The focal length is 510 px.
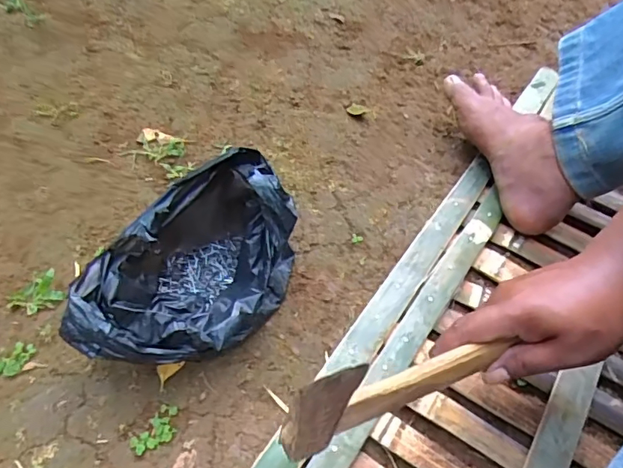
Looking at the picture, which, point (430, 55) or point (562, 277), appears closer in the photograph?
point (562, 277)

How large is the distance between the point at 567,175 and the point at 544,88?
0.292m

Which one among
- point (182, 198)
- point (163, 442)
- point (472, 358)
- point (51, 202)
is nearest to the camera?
point (472, 358)

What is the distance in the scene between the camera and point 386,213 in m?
0.592

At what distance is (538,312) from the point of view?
36.0 cm

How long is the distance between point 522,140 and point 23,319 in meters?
0.547

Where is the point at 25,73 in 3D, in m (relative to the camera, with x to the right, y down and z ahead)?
(-0.414, -0.232, 0.728)

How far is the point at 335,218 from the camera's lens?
23.00 inches

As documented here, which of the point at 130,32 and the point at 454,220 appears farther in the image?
the point at 130,32

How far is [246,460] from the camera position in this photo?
1.368ft

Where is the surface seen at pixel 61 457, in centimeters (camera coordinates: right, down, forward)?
(-20.4, 18.2, 41.1)

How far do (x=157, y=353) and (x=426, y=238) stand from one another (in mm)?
301

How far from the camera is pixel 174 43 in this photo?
0.793m

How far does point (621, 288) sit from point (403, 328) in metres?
0.188

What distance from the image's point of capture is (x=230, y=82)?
0.741 metres

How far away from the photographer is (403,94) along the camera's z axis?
74.4 cm

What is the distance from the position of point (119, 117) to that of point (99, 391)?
0.385 metres

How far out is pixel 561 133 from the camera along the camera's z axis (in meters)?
0.515

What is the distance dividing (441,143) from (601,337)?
1.244ft

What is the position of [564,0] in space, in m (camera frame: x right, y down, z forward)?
(0.471, -0.434, 0.950)

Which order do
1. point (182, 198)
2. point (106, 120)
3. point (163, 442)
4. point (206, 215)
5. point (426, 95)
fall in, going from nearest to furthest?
1. point (163, 442)
2. point (182, 198)
3. point (206, 215)
4. point (106, 120)
5. point (426, 95)

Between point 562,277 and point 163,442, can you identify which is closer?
point 562,277

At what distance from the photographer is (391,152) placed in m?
0.662
